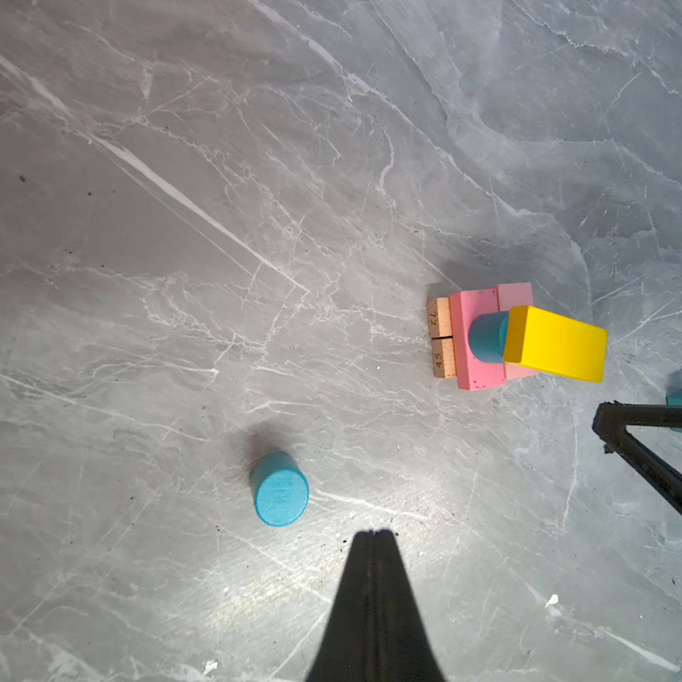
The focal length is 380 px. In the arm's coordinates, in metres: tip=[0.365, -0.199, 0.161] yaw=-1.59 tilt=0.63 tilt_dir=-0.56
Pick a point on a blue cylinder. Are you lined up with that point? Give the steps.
Blue cylinder: at (280, 486)
Going straight down, the gripper lands at: (284, 442)
Offset right in the picture ~ -0.007 m
Offset up in the picture ~ -0.016 m
Picture right, in the arm's axes = (cos(yaw), sin(yaw)) = (cos(-1.59), sin(-1.59)) = (-0.019, -1.000)
Picture up, in the arm's axes = (-sin(yaw), cos(yaw)) = (1.000, -0.019)
Move = offset right * picture right + offset up * picture up = -0.007 * (-0.019, -1.000) + (-0.016) * (1.000, -0.019) = (-0.016, 0.007) m
New position = tip + move = (0.365, -0.199) + (-0.016, 0.007) = (0.349, -0.192) m
Distance to move = sqrt((-0.016)**2 + 0.007**2) = 0.017 m
Lined up (within 0.02 m)? 0.017 < 0.02, so yes
